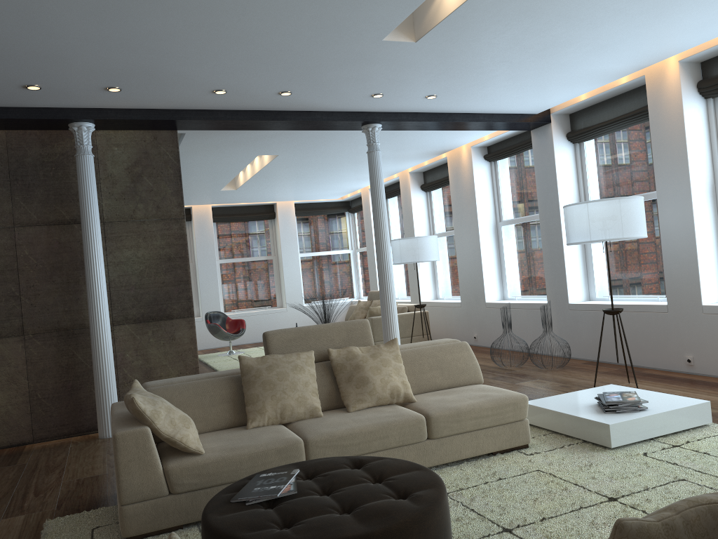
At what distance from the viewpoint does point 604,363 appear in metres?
7.10

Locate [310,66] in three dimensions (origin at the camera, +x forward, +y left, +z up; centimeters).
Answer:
(507, 40, 166)

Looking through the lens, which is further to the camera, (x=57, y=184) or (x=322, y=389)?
(x=57, y=184)

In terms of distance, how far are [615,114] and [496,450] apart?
4616mm

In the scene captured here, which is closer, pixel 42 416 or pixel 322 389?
pixel 322 389

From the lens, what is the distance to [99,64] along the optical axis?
15.1ft

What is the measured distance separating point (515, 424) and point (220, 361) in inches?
286

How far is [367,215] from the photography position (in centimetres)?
1303

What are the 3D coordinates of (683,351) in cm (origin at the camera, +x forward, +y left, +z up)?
(611, -320, -80)

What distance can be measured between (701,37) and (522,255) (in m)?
4.06

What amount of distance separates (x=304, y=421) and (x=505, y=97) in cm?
432

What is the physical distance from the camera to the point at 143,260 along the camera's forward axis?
615 centimetres

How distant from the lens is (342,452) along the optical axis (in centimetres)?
361

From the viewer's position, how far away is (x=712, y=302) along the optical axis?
594 cm

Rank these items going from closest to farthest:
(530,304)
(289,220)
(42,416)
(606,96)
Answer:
(42,416) < (606,96) < (530,304) < (289,220)

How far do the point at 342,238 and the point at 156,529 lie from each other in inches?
457

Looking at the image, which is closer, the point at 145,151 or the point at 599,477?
the point at 599,477

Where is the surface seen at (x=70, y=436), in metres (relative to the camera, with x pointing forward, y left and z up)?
(5.85, 2.71, -1.57)

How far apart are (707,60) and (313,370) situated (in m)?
4.85

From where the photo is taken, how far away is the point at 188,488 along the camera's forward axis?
3.28 metres

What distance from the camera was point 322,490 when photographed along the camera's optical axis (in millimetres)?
2737

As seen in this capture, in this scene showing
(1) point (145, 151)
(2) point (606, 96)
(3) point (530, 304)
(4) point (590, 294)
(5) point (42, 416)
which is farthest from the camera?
(3) point (530, 304)

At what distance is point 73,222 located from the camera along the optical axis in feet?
19.5
